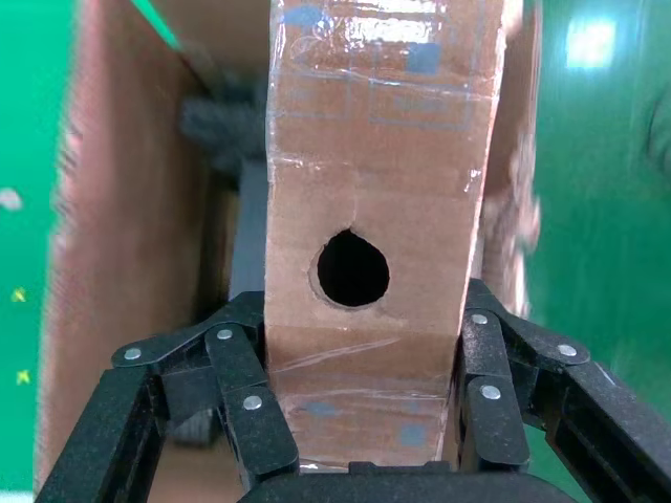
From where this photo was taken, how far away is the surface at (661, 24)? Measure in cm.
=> Roughly 45.9 centimetres
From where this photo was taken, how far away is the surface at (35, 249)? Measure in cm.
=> Roughly 51.8 centimetres
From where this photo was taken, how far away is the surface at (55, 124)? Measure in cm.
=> Roughly 49.7 centimetres
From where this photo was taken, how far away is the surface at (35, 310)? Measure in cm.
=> Roughly 52.7 centimetres
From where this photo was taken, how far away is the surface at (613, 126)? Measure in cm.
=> Roughly 46.6 centimetres
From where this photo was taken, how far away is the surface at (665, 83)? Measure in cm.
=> Roughly 46.2 centimetres
